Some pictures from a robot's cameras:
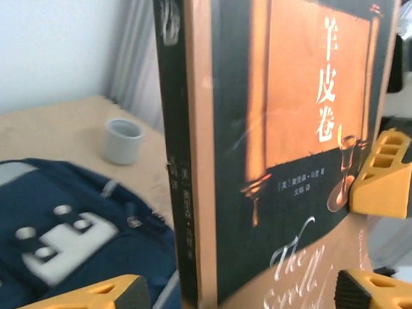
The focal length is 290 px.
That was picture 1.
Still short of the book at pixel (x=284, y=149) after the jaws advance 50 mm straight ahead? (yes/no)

no

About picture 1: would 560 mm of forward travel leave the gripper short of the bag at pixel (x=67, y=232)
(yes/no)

no

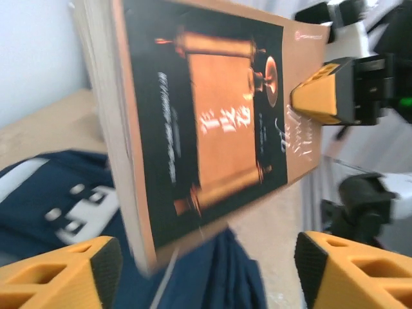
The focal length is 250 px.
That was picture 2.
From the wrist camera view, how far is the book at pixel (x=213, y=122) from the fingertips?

85 mm

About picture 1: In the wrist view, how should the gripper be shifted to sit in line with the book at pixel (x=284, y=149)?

right: 17 mm; up: 34 mm

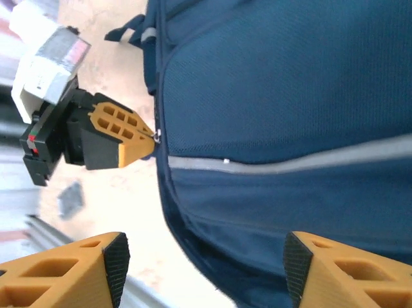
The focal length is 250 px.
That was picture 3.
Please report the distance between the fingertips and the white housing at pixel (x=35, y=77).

163 mm

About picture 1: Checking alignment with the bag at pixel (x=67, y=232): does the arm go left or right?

left

